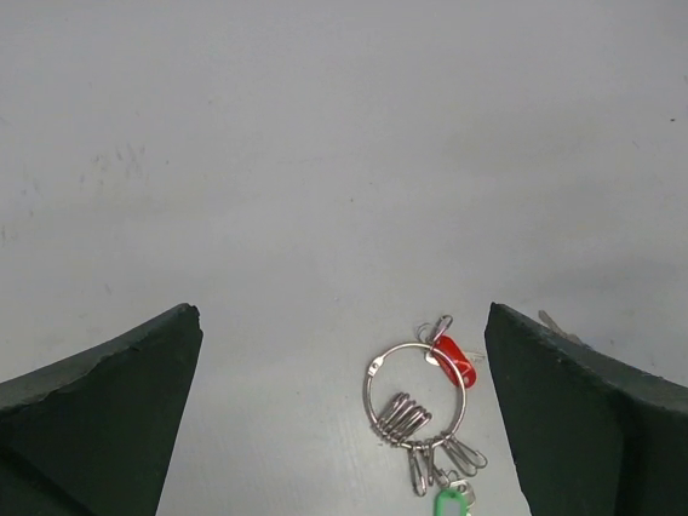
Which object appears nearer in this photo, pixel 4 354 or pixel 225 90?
pixel 4 354

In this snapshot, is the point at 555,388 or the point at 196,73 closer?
the point at 555,388

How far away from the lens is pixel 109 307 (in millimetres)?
372

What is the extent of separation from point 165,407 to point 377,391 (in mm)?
281

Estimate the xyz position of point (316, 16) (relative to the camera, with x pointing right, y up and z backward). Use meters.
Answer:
(-0.030, 0.269, -0.524)

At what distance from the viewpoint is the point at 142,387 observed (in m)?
0.105

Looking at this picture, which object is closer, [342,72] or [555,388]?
[555,388]

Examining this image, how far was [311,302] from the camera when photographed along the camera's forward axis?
1.313ft

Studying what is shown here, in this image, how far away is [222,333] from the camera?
0.379 m

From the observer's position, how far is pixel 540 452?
0.107m

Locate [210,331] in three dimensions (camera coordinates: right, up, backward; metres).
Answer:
(-0.106, -0.058, -0.378)

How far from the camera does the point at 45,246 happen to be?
1.250 feet

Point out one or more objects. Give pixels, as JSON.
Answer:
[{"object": "keyring", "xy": [402, 416]}]

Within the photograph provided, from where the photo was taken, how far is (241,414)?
1.177 feet

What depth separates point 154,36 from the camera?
477 millimetres

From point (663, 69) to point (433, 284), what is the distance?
447 mm

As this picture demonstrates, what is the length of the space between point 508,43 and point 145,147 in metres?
0.427

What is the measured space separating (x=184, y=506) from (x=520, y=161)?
43.6cm
